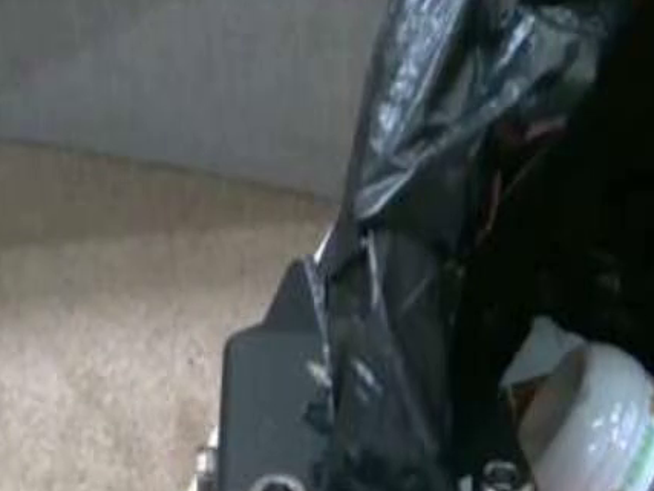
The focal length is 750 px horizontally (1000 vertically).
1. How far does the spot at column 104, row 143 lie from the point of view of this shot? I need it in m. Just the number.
0.638
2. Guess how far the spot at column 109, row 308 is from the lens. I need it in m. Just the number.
0.553
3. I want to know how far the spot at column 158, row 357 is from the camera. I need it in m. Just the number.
0.527
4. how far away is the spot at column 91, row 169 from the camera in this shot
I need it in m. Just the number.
0.643
